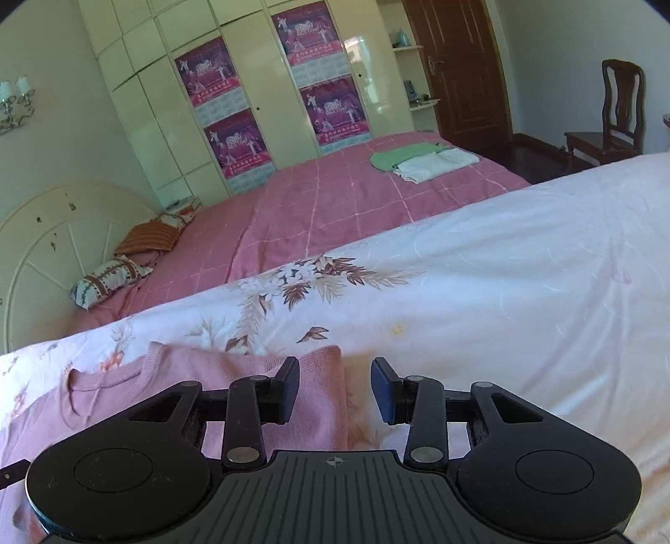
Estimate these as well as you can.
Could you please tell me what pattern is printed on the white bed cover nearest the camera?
It has a floral pattern with flowers and brownish leaves.
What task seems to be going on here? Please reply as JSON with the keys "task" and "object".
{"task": "probably folding or picking up a garment", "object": "garment laid out in front of the gripper"}
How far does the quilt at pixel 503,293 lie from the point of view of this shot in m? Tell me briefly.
0.20 m.
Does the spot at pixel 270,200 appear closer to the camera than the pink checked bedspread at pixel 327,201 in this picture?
no
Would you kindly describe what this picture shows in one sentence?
A black two-fingered gripper is held over a bed with a pink top laid on it, in a bedroom with a mirror-like reflection or second bed, cream cupboards, a brown door and a wooden chair beyond.
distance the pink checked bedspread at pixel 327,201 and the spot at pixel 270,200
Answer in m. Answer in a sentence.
My estimate is 0.35 m.
